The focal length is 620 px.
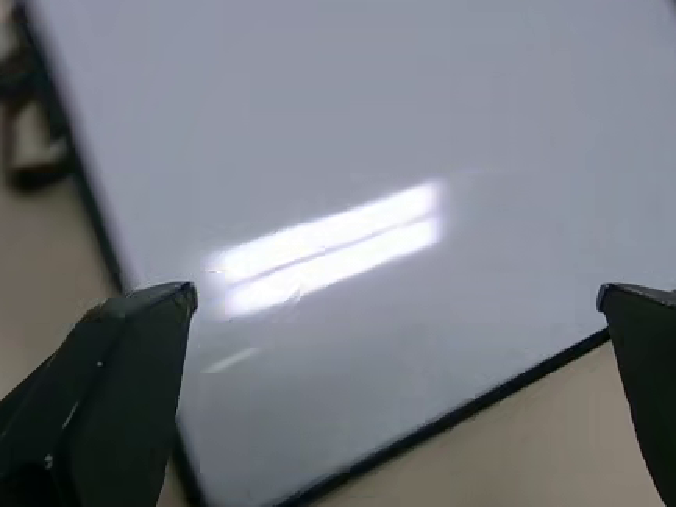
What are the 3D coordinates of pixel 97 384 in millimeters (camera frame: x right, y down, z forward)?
(-26, 14, 67)

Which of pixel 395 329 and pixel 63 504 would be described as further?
pixel 395 329

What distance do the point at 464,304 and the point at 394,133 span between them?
5.7 cm

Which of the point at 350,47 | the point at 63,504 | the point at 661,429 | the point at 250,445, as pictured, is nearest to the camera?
the point at 63,504

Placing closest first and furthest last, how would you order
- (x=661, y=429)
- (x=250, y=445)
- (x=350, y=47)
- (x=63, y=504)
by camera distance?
(x=63, y=504) → (x=661, y=429) → (x=250, y=445) → (x=350, y=47)

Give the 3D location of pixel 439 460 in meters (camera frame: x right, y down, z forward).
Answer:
(0.028, 0.058, 0.172)

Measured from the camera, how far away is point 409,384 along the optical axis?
17.1 cm

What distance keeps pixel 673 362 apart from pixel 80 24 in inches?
6.11

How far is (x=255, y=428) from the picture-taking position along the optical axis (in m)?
0.151

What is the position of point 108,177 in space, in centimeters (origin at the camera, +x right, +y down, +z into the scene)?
(-5.7, -1.9, 15.4)

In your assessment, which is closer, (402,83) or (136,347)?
(136,347)

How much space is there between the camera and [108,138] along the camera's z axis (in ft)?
0.512

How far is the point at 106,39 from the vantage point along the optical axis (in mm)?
162

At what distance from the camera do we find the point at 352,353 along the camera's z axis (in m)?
0.166

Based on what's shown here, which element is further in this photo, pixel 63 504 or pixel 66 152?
pixel 66 152

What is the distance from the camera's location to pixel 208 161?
165 millimetres

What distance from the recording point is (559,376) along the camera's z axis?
7.84 inches

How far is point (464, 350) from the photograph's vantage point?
0.180 m

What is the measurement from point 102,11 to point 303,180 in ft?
0.227

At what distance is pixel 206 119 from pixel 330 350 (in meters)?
0.071

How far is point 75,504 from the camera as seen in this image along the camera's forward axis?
62 millimetres

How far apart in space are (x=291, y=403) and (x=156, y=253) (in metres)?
0.050
